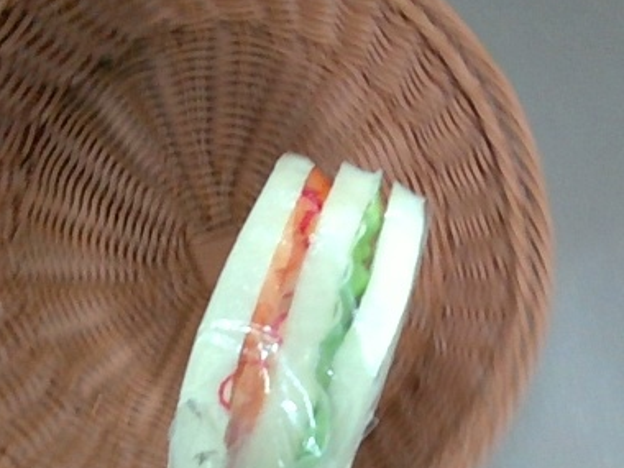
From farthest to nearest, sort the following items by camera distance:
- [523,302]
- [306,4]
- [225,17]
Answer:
1. [225,17]
2. [306,4]
3. [523,302]

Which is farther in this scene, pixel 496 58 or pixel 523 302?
pixel 496 58

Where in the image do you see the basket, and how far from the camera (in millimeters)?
(58, 230), 331 millimeters

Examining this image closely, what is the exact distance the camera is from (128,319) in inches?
13.02

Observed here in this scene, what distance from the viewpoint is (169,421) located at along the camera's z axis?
1.095 ft

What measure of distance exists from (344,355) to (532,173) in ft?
0.521

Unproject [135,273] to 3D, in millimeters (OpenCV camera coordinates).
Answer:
(-90, 21, 330)

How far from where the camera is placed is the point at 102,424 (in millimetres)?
327

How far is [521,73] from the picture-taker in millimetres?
314

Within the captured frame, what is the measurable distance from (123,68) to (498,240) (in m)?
0.197

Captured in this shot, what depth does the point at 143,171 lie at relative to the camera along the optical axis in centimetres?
32.5

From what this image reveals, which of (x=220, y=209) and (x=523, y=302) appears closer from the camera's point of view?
(x=523, y=302)

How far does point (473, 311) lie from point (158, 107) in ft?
0.596

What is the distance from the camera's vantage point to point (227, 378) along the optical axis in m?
0.133

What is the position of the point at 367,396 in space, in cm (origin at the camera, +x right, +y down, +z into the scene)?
(1.2, 3.6, 13.6)

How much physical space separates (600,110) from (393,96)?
4.02 inches

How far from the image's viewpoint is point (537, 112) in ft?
1.031

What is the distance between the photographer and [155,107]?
0.324 meters
